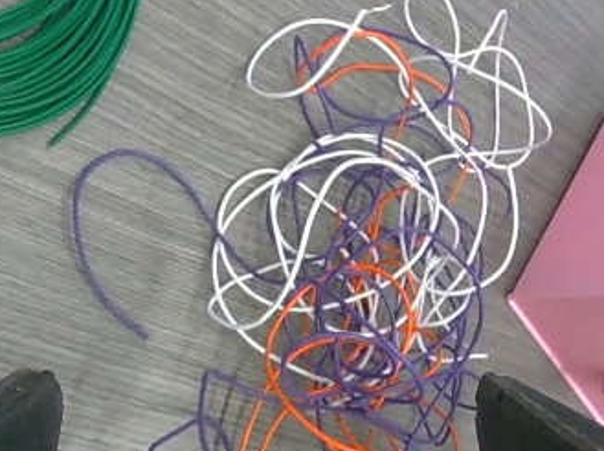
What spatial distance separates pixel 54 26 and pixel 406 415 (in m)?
0.23

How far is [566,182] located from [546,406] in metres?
0.35

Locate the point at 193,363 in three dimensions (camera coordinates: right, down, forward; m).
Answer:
(-0.043, 0.054, 0.278)

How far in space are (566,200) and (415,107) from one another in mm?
125

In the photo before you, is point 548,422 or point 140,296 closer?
point 548,422

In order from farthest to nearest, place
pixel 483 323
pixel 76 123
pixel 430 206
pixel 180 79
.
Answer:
1. pixel 483 323
2. pixel 430 206
3. pixel 180 79
4. pixel 76 123

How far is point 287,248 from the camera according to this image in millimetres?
312

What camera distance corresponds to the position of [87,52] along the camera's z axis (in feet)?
0.86

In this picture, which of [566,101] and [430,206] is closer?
[430,206]

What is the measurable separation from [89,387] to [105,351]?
14 mm

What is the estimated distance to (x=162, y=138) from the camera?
0.28 m

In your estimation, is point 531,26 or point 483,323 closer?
point 483,323

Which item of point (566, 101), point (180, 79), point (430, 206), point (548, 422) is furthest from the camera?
point (566, 101)

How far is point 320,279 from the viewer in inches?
12.33

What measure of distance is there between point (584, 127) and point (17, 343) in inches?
14.26

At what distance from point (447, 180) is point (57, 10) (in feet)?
0.68

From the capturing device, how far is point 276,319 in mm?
303

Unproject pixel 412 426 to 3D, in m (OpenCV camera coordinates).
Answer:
(0.053, 0.098, 0.344)

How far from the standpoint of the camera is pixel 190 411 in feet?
0.90

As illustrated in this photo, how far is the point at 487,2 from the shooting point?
413mm

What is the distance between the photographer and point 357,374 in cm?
31.0

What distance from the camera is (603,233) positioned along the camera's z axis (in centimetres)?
38.3

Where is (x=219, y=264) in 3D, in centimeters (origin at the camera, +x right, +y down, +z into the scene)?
(-3.3, 1.6, 29.0)
